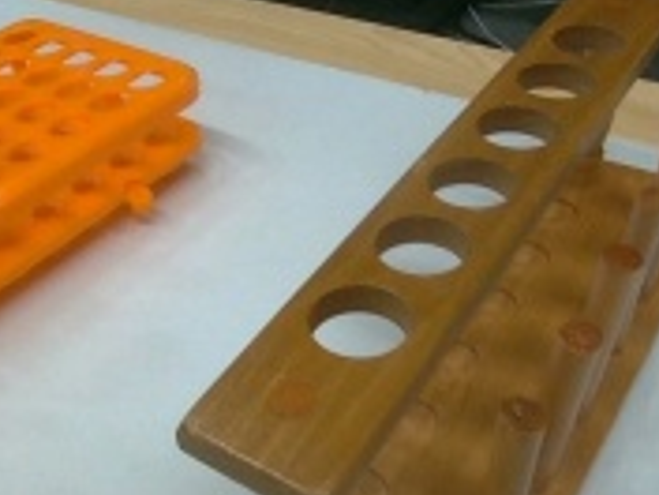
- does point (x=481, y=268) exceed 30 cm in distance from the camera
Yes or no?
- No
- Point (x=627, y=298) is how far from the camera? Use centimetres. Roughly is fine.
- Looking through the camera, point (x=627, y=298) is about 21 cm away.
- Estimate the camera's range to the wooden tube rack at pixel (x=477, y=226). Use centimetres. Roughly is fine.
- The camera is separated from the wooden tube rack at pixel (x=477, y=226) by 21 cm.
